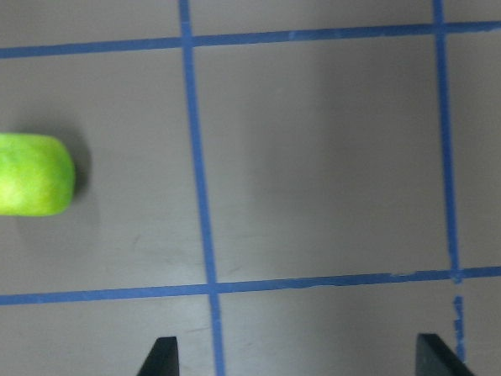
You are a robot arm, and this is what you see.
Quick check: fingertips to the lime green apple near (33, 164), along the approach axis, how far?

16.5 centimeters.

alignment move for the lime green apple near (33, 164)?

Left 20.3 centimeters, up 7.1 centimeters.

